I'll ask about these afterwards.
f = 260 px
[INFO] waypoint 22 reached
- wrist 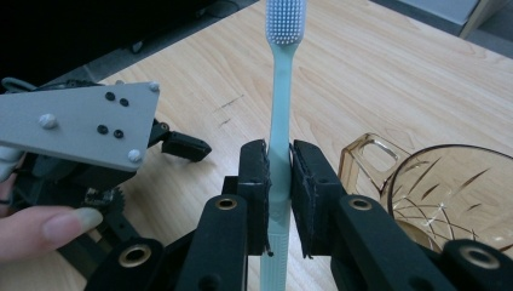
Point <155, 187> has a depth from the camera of 24.6 cm.
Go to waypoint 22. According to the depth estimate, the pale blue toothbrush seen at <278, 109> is 10.4 cm from the camera.
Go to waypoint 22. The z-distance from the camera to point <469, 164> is 13.3 cm.
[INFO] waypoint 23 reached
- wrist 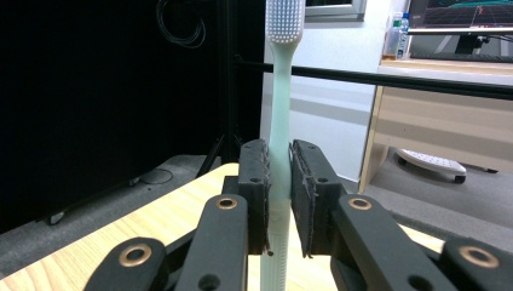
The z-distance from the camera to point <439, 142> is 117.2 cm.
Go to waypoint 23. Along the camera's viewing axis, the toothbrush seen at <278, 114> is 10.4 cm out.
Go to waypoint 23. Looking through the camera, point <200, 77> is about 153.5 cm away.
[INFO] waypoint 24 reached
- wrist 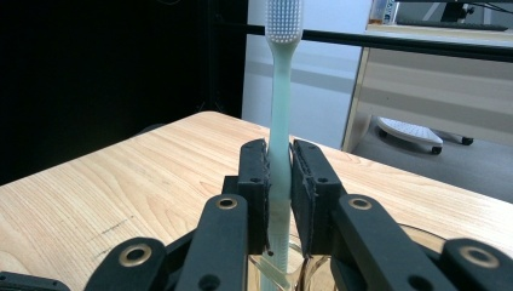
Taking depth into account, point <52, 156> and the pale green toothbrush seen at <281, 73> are 141.9 cm apart.
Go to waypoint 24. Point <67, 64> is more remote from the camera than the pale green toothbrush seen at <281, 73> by 98.6 cm.
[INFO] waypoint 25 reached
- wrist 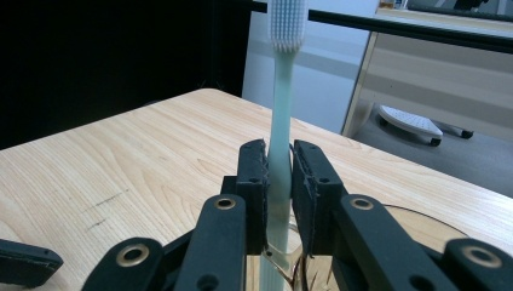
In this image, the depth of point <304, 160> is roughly 9.2 cm.
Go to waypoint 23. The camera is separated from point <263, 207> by 7.8 cm.
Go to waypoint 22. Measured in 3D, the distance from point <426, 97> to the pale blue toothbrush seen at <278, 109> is 24.8 cm.
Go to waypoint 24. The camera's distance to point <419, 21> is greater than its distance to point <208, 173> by 103.3 cm.
